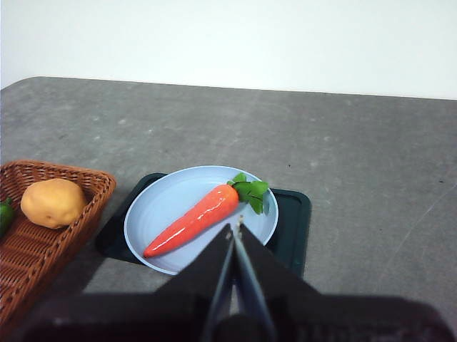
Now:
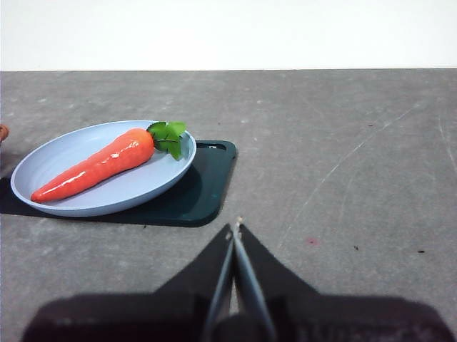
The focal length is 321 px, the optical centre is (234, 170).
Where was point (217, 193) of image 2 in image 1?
[299, 258]
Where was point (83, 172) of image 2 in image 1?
[183, 229]
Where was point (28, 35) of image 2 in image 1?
[102, 47]
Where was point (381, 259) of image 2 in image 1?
out of view
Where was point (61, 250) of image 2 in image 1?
hidden
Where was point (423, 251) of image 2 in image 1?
out of view
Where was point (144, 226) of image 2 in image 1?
hidden
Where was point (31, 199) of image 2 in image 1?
[144, 255]
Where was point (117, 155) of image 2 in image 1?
[209, 212]
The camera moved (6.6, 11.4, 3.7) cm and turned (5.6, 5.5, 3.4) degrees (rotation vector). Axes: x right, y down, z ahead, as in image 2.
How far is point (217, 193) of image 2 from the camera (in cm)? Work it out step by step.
In image 1: (299, 258)
Lens distortion: small
Corrected for the turn = (299, 258) rotated by (-5.6, -5.5, -3.4) degrees = (275, 288)
Disparity in y = 288 − 193 = 95 px
Pixels from centre = 288 − 170 = 118 px
Depth = (focal length × move down − pixels from centre × move ahead) / disparity = (321 × 11.4 − 118 × 3.7) / 95 = (3659.4 − 436.6) / 95 = 3222.8 / 95 = 33.9 cm
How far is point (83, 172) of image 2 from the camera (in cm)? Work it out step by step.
In image 1: (183, 229)
Lens distortion: small
Corrected for the turn = (183, 229) rotated by (-5.6, -5.5, -3.4) degrees = (154, 268)
Disparity in y = 268 − 172 = 96 px
Pixels from centre = 268 − 170 = 98 px
Depth = (focal length × move down − pixels from centre × move ahead) / disparity = (321 × 11.4 − 98 × 3.7) / 96 = (3659.4 − 362.6) / 96 = 3296.8 / 96 = 34.3 cm
